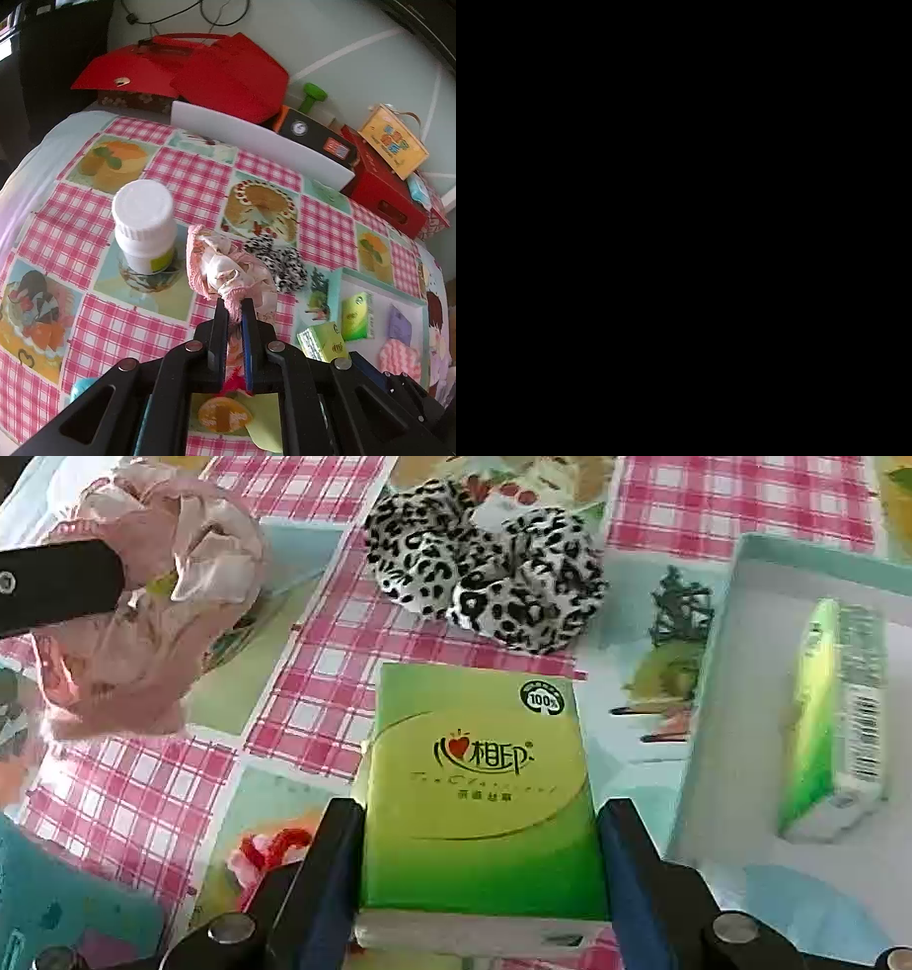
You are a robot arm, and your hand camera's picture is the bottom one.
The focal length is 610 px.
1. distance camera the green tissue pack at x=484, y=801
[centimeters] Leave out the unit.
11
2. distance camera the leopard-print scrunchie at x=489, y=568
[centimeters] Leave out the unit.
22
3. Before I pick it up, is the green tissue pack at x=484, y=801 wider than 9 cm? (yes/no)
no
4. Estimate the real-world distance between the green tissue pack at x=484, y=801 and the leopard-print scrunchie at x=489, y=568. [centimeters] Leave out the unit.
12
